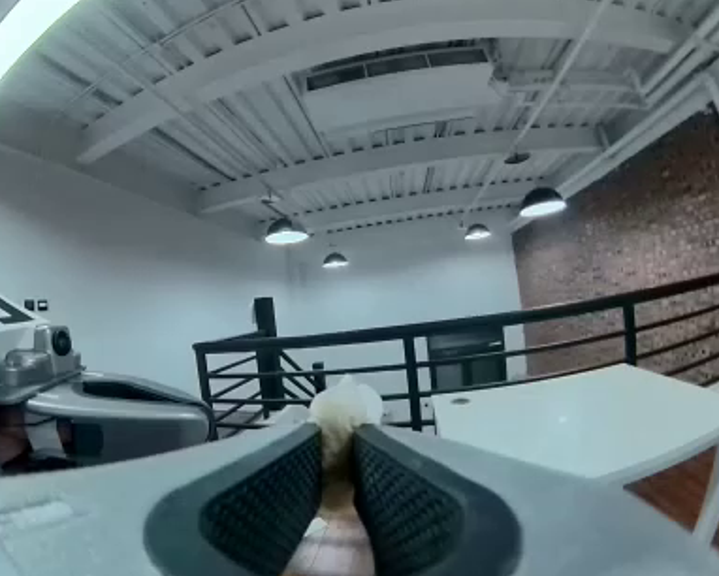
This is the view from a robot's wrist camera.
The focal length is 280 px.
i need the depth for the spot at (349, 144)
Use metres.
3.18 m
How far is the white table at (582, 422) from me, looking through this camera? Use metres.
0.61 m
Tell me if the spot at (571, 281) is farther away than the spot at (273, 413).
yes
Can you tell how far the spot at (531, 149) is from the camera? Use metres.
3.03 m
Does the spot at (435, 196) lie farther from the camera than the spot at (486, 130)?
yes
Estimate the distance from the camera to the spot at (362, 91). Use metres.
1.88 m
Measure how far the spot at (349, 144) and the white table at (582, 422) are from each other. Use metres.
3.39 m
